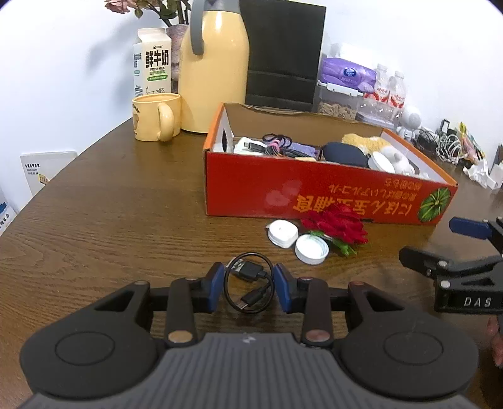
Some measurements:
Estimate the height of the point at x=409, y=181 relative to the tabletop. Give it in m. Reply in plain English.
It's 0.064 metres up.
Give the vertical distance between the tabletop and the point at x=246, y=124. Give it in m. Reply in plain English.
Its height is 0.032 metres.
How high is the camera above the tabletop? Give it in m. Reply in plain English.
The camera is at 0.152 metres.
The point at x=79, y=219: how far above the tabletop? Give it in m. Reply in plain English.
It's 0.000 metres up.
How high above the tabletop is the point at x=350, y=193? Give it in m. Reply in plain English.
Its height is 0.041 metres.
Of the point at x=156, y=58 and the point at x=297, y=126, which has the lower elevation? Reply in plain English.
It's the point at x=297, y=126.
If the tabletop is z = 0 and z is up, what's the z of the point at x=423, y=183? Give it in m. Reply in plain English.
It's 0.065 metres up.
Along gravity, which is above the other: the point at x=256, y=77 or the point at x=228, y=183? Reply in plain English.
The point at x=256, y=77 is higher.
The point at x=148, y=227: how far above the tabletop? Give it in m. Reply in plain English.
Its height is 0.000 metres.
